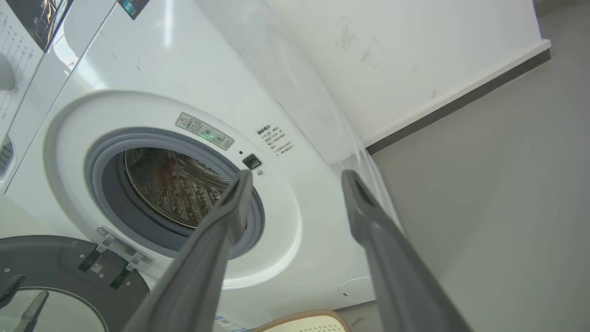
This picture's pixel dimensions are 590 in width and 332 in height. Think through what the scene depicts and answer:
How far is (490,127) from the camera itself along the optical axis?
699 millimetres

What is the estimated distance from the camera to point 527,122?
627 mm

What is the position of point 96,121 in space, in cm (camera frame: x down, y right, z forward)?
(-6.3, -30.2, 33.9)

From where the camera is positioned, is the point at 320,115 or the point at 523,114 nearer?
the point at 320,115

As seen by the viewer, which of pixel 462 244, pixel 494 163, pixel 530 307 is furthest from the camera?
pixel 494 163

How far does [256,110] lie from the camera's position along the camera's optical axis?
0.941 feet

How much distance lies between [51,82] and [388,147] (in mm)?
1003

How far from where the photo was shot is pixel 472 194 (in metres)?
0.595

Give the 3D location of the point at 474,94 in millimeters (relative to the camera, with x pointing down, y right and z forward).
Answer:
(-253, 662, 808)

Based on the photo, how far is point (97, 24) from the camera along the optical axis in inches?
9.71

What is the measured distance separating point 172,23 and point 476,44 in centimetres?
92.1

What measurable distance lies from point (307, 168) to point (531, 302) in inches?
18.85

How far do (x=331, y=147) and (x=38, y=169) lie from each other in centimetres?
52.8

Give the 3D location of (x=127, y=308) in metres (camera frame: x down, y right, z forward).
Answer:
(0.323, -0.367, 0.486)

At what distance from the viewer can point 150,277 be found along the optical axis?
1.815 feet

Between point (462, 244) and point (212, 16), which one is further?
point (462, 244)

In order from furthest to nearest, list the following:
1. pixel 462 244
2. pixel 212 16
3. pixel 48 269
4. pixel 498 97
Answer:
pixel 498 97 → pixel 462 244 → pixel 48 269 → pixel 212 16

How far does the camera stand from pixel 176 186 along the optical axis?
74.8 cm

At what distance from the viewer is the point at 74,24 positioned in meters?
0.249

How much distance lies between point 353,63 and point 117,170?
76.9cm

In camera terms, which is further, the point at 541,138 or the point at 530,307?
the point at 541,138

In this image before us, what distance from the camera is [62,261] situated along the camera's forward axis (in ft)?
1.411

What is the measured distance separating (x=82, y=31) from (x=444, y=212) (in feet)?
2.642
